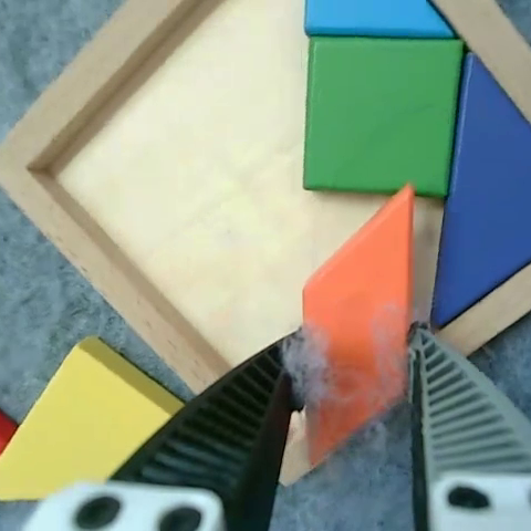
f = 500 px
I want to know how far the green square at (382, 116) is from the dark blue triangle at (503, 211).
(A) 22 millimeters
(B) 92 millimeters
(C) 57 millimeters
(D) 35 millimeters
Answer:
(D) 35 millimeters
What's the actual width across the green square?
(A) 67 millimeters
(B) 33 millimeters
Answer:
(B) 33 millimeters
